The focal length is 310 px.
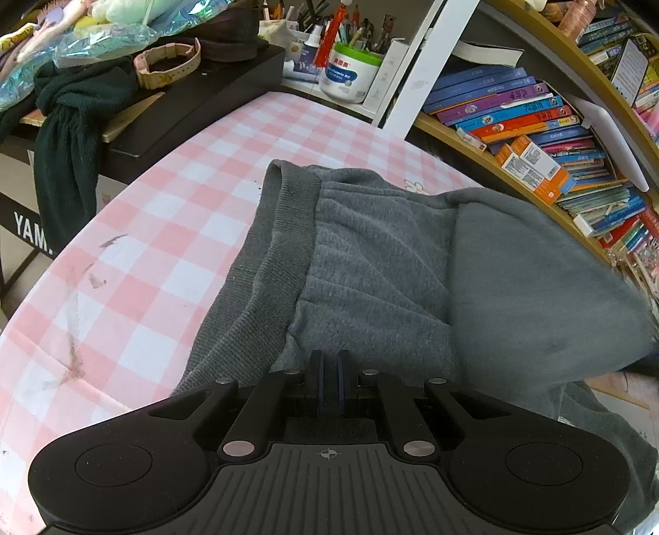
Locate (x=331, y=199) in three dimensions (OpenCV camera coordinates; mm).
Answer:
(1, -62, 218)

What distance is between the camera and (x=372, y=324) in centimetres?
15.9

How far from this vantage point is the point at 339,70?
1.418 feet

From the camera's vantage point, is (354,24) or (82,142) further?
(354,24)

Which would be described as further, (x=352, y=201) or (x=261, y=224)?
(x=352, y=201)

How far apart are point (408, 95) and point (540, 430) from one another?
472 millimetres

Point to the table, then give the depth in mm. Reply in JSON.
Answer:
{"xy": [173, 214], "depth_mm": 197}

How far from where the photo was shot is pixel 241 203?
0.228 meters

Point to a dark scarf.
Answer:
(70, 136)

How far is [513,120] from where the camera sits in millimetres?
440

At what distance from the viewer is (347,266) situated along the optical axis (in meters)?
0.181

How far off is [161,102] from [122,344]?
0.848 feet

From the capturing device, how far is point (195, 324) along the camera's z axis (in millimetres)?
157

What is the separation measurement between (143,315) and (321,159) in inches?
9.62

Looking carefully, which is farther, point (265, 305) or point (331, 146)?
point (331, 146)

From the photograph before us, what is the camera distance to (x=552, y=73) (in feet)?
1.194

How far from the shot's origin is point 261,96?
1.244 feet

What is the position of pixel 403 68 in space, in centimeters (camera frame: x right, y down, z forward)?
(12.4, -36.2, 41.2)

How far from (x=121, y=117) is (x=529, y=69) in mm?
641

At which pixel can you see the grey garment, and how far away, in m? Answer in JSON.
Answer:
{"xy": [391, 264], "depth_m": 0.196}
